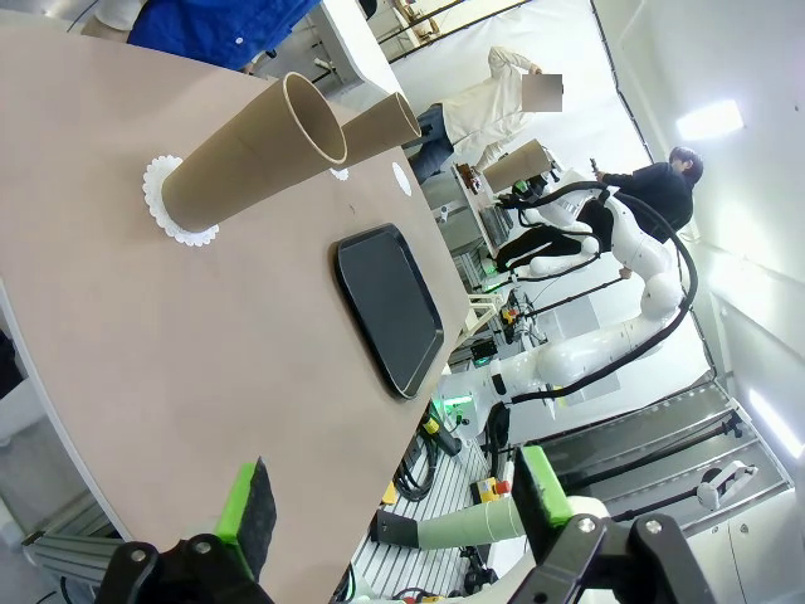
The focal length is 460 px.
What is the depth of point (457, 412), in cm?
119.7
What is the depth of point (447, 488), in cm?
106.4
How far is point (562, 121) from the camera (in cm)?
308.1
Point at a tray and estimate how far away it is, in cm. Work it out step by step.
Pixel: (386, 305)
Opposite edges: (358, 234), (426, 376)
Span in the image = √((426 - 358)² + (376 - 234)²) = 157 px
Physical span ≈ 26.4 cm
Distance = focal length · physical span / span in the image = 460 · 26.4 / 157 = 77.4 cm
